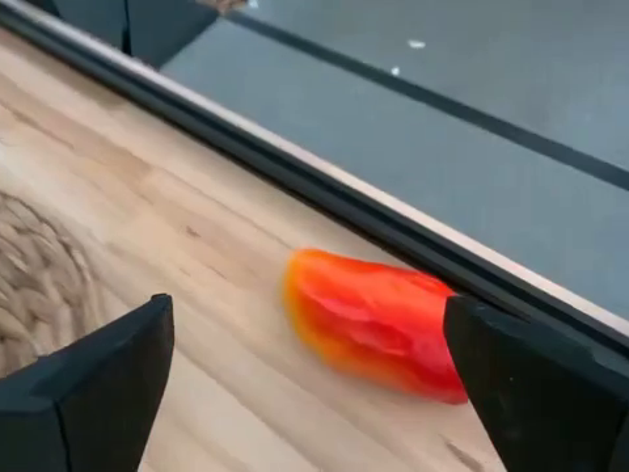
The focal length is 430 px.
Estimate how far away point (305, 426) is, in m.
0.242
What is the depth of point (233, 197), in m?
0.335
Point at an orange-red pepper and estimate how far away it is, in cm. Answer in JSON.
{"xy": [376, 323], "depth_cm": 22.0}
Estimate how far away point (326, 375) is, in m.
0.256
